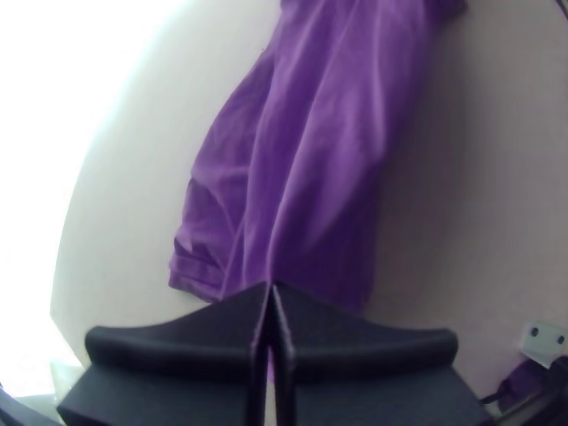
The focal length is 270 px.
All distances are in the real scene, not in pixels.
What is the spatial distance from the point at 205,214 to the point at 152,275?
0.108 metres

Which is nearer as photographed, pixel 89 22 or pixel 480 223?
pixel 480 223

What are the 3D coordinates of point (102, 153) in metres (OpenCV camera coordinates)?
(-0.302, -0.102, 0.375)

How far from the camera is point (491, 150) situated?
18.2cm

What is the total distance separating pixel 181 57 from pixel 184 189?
234mm

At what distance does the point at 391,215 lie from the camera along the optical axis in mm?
205

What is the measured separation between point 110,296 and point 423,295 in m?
0.363

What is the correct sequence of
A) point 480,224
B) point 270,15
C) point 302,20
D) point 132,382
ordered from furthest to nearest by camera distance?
1. point 270,15
2. point 302,20
3. point 480,224
4. point 132,382

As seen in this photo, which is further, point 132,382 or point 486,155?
point 486,155

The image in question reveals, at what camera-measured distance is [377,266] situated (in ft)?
0.661

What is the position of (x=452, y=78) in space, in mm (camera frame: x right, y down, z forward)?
(166, -131, 205)

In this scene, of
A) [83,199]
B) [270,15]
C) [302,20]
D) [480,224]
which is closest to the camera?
[480,224]

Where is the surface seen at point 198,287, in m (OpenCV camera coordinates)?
(-0.082, 0.072, 0.246)

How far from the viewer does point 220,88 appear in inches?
11.85

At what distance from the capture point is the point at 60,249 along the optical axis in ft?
1.249

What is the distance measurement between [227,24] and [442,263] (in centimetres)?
41.1

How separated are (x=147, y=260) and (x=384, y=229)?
0.835 feet

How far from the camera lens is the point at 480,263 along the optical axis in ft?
0.562

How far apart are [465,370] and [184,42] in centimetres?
54.8

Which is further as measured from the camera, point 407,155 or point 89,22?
point 89,22

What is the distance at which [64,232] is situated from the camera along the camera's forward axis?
38.3 centimetres

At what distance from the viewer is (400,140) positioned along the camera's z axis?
214mm

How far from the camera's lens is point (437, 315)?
6.92 inches
